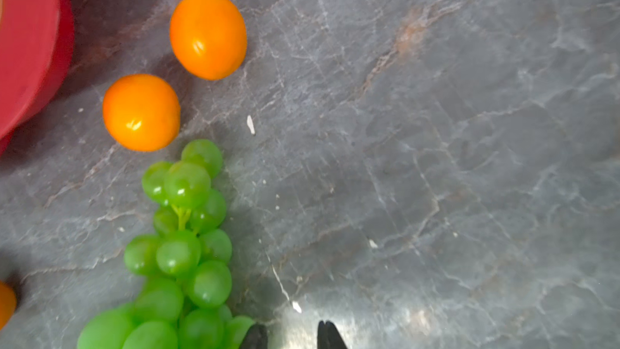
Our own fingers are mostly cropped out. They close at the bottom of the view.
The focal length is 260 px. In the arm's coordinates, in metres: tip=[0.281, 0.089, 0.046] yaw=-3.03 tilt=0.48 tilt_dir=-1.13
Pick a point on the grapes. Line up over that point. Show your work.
Grapes: pixel (177, 254)
Where the gripper would land: (301, 292)
Error right in the image ≈ -0.046 m
Error up in the image ≈ 0.025 m
Image right, in the arm's axes = (cos(yaw), sin(yaw)) = (cos(-3.03), sin(-3.03)) = (-0.994, -0.111)
Image up, in the arm's axes = (-sin(yaw), cos(yaw)) = (0.111, -0.994)
Move = error right × image right + error up × image up = -0.046 × (-0.994, -0.111) + 0.025 × (0.111, -0.994) = (0.048, -0.020) m
New position = tip + move = (0.281, 0.089) + (0.048, -0.020) = (0.329, 0.069) m
Distance to move = √(0.048² + (-0.020)²) = 0.052 m
Already lined up (within 0.02 m)? 0.052 ≥ 0.02, so no
